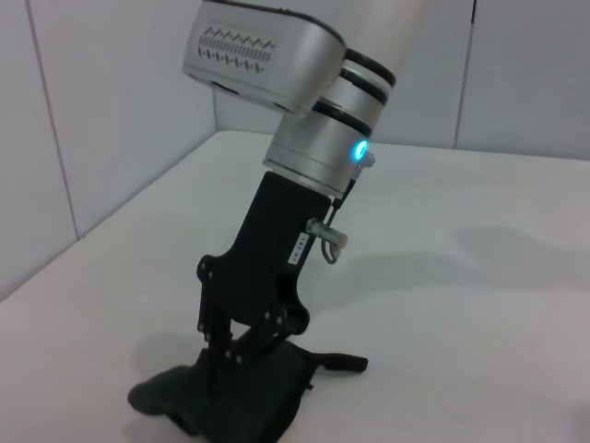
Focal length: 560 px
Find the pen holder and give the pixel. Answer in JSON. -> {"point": null}
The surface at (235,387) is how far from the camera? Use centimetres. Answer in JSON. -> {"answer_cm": 38.4}
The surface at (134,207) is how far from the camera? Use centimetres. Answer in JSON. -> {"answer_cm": 70.4}
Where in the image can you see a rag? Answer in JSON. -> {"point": [253, 406]}
